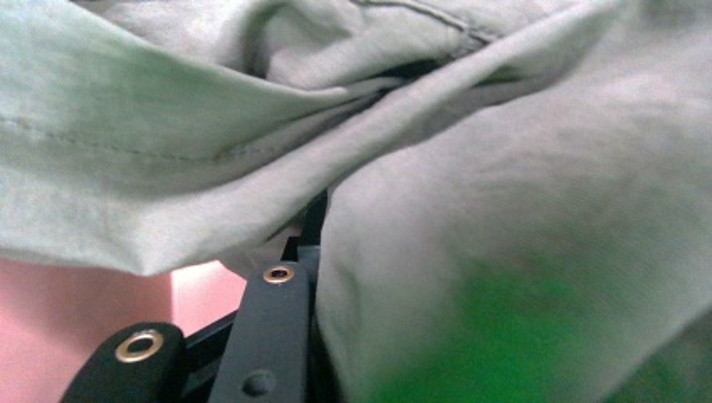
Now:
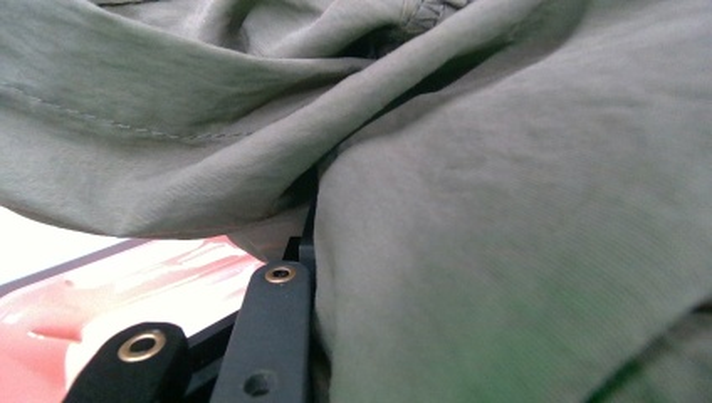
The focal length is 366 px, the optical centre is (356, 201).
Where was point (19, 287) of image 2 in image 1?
out of view
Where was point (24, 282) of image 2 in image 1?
out of view
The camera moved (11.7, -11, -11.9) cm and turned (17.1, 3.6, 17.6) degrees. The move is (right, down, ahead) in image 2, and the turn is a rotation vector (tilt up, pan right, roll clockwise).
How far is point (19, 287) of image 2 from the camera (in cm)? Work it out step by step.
Match in image 1: out of view, so can't triangulate
Depth by eye ≈ 20.7 cm
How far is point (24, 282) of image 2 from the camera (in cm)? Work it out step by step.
Match in image 1: out of view, so can't triangulate
Depth by eye ≈ 20.6 cm
